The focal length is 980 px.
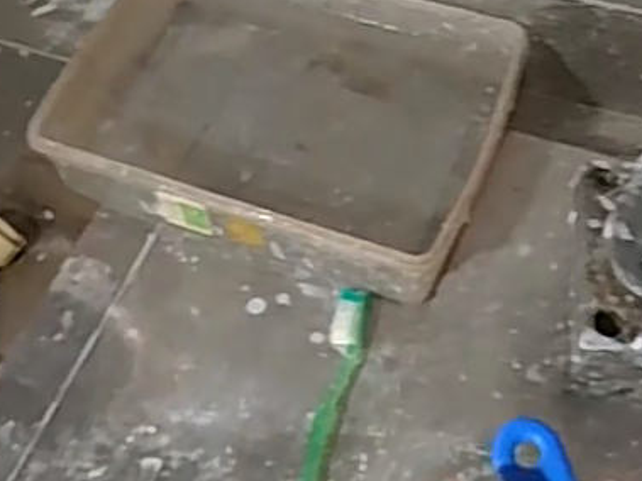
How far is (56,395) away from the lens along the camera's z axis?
58.2cm

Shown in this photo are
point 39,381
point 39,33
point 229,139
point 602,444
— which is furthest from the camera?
point 39,33

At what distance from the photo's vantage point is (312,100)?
2.164 ft

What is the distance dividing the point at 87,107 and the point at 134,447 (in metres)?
0.233

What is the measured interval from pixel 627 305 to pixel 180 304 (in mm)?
269

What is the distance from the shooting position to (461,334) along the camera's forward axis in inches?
22.04

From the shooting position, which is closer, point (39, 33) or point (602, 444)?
point (602, 444)

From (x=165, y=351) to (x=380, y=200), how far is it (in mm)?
162

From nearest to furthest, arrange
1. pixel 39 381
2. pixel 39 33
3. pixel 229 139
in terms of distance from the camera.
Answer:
pixel 39 381 < pixel 229 139 < pixel 39 33

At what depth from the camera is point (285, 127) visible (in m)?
0.647

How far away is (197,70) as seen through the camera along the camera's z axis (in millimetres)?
684

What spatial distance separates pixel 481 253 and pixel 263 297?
13.6 centimetres

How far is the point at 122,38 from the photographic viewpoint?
2.175ft

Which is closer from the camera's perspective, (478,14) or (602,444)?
(602,444)

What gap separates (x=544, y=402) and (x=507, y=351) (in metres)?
0.035

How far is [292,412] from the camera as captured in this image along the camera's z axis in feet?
1.856

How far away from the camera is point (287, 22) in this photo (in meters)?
0.693

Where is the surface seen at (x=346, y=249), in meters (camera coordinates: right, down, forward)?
(0.015, 0.005, 0.563)

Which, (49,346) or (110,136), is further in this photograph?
(110,136)

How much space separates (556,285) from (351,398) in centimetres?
13.6

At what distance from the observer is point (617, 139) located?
0.635 meters

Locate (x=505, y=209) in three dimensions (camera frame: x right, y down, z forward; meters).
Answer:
(0.113, -0.019, 0.601)

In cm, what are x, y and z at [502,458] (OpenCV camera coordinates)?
(5.8, 7.0, 31.7)
